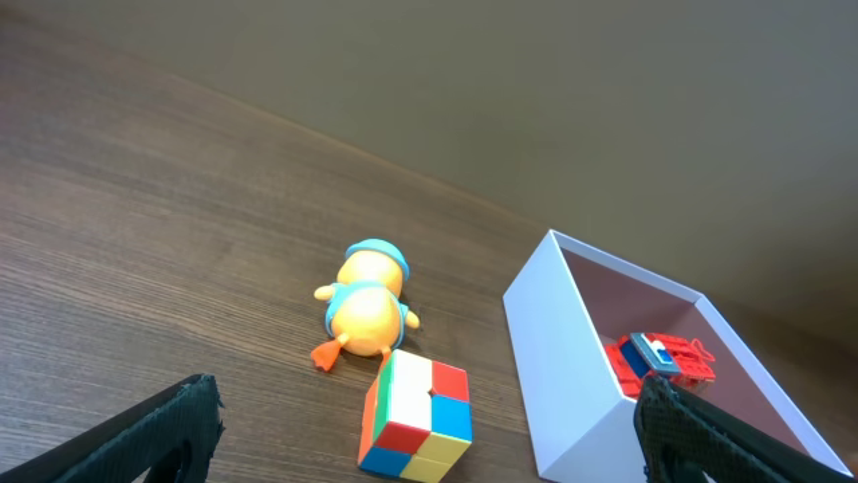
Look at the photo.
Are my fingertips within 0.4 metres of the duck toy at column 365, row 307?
yes
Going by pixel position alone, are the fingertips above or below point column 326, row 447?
Above.
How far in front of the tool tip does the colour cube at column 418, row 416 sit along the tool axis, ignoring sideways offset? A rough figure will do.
About 10 centimetres.
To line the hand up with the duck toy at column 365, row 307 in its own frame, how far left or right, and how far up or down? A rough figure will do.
Left by 4 centimetres, then down by 10 centimetres.
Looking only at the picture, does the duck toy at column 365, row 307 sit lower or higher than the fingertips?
Higher.
